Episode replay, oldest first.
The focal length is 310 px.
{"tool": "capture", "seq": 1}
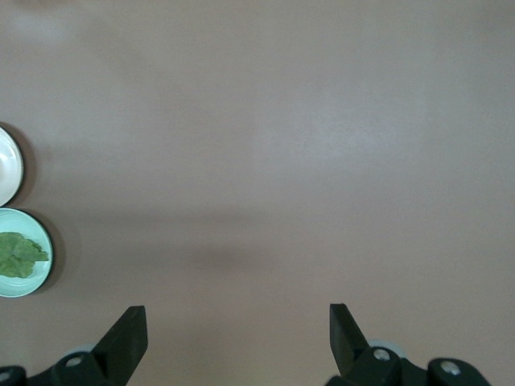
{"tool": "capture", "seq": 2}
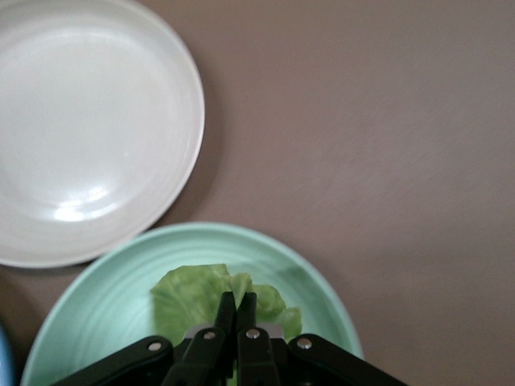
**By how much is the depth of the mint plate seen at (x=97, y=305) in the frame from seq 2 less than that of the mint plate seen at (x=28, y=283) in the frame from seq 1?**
482 mm

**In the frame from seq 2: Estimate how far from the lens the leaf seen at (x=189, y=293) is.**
162 mm

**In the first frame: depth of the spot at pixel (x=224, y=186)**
641 mm

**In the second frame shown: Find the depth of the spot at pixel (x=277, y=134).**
239 mm

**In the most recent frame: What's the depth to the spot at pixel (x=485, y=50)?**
262 mm

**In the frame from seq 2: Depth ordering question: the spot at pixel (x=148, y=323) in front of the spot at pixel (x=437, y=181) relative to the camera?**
yep

